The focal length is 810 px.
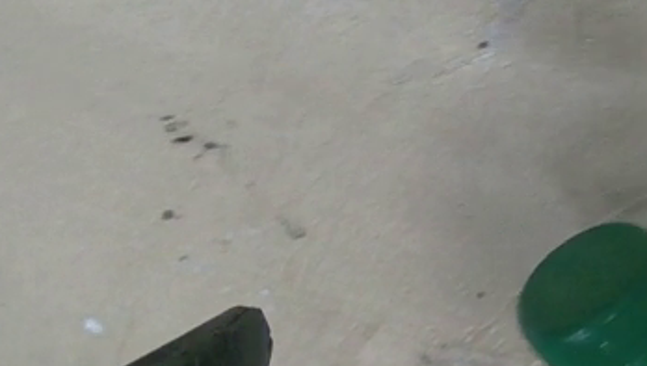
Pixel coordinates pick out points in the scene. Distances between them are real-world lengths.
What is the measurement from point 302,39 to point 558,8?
0.177 feet

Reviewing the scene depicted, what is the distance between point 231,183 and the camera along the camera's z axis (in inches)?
8.03

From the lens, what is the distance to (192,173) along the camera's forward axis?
8.11 inches

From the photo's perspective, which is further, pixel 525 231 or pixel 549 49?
pixel 525 231

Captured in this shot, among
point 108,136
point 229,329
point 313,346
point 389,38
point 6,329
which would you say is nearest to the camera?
point 229,329

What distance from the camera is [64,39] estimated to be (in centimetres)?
19.6

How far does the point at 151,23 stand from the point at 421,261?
80 millimetres

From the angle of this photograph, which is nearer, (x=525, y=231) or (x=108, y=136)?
(x=525, y=231)

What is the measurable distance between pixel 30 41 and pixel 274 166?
0.194 feet

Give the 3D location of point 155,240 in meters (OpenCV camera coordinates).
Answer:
(-0.042, 0.015, 0.225)

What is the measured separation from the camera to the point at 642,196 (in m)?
0.165

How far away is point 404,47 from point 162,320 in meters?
0.119

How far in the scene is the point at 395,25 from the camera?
164 millimetres

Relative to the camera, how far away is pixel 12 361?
0.280 m

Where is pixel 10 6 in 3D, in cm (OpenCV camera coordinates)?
(-6.6, -3.8, 19.6)

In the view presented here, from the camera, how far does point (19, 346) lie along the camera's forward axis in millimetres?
273

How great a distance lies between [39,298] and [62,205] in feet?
0.135

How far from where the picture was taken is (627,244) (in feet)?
0.466

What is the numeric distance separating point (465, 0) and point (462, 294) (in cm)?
7.7

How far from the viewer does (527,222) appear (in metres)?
0.180

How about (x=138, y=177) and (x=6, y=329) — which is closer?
(x=138, y=177)

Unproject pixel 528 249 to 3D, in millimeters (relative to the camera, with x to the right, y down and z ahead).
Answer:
(48, 16, 185)

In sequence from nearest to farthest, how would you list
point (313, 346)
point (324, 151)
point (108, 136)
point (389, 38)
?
point (389, 38), point (324, 151), point (108, 136), point (313, 346)
